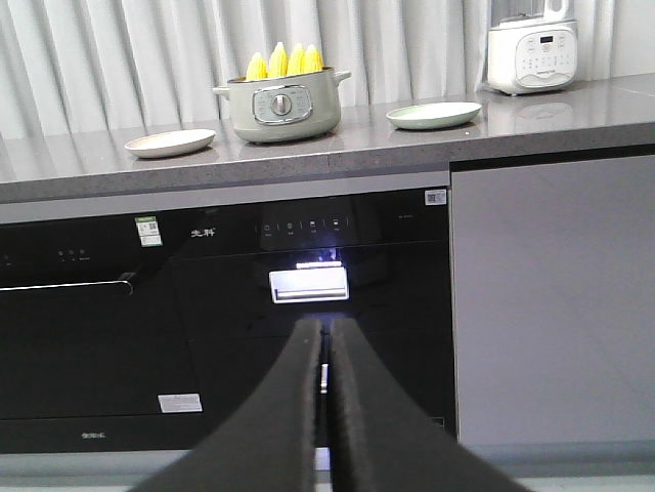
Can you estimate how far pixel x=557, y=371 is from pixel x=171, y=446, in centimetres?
Roughly 92 cm

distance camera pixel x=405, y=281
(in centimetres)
Roughly 105 cm

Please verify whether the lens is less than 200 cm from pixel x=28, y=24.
Yes

